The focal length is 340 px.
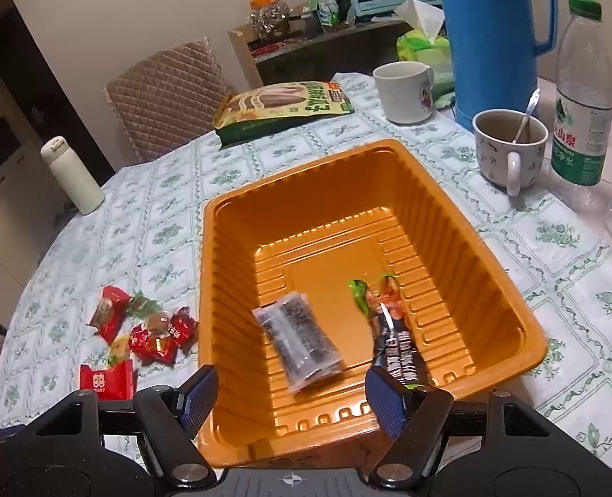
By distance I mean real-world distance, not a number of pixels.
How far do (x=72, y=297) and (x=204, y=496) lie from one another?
521 millimetres

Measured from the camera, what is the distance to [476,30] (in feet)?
1.077

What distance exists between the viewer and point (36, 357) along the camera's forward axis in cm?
37.3

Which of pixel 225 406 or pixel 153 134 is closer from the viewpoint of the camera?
pixel 225 406

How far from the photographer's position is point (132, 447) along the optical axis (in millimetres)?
242

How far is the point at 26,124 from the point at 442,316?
349.9 centimetres

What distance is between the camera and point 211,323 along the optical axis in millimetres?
240

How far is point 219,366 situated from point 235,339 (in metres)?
0.038

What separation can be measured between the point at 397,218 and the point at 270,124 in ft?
1.115

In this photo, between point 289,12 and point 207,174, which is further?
point 289,12

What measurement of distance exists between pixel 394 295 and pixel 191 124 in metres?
1.176

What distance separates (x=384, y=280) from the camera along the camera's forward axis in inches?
11.04

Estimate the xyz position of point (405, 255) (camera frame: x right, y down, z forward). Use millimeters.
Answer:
(92, 5, 314)

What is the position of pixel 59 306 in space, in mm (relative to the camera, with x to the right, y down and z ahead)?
(-382, 80, 436)

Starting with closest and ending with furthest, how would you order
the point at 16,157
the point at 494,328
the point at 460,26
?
the point at 494,328, the point at 460,26, the point at 16,157

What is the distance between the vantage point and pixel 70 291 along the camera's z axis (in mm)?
457

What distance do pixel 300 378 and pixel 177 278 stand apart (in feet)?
0.726

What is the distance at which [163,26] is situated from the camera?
1112 millimetres

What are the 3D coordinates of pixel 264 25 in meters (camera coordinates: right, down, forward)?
(-0.138, -0.815, 1.069)

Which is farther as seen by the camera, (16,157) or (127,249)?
(16,157)

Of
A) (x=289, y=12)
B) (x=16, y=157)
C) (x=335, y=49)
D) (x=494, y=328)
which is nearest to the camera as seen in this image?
(x=494, y=328)

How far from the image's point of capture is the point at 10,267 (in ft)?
5.757

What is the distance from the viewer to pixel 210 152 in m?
0.626
